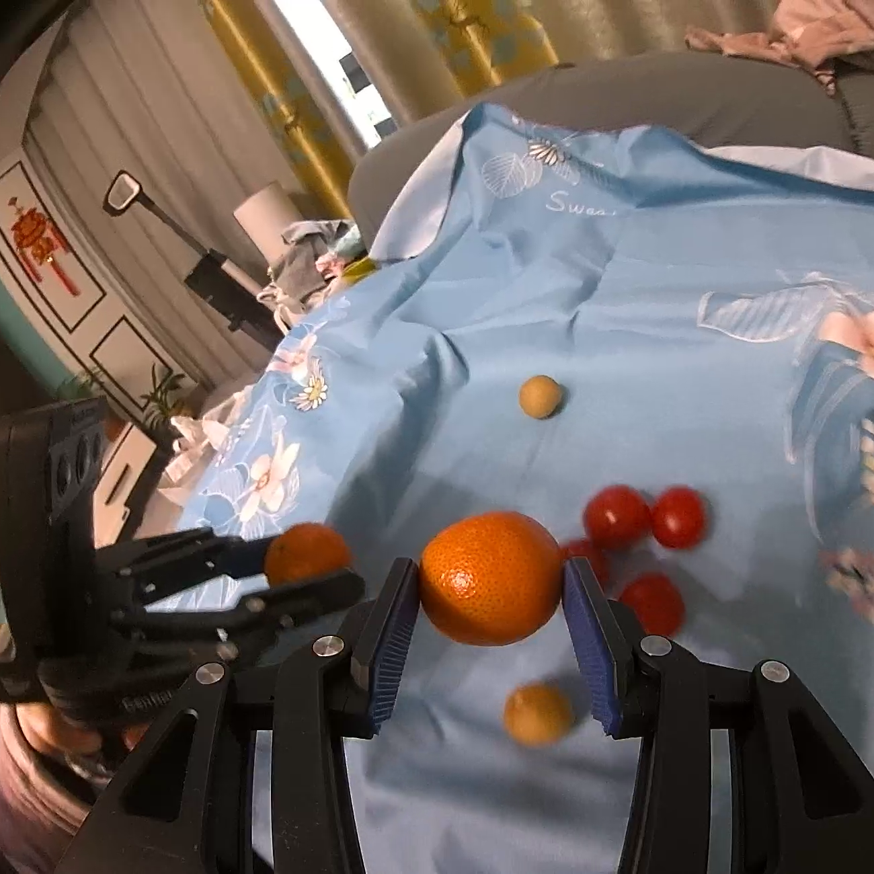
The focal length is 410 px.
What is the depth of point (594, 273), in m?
0.31
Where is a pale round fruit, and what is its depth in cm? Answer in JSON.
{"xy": [540, 396], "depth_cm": 24.6}
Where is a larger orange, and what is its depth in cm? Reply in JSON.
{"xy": [492, 571], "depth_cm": 10.8}
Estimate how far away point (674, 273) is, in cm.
28.4
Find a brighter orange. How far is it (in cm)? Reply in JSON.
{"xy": [309, 550], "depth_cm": 15.9}
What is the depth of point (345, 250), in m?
0.66
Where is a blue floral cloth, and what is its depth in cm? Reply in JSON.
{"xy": [742, 332], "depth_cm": 21.0}
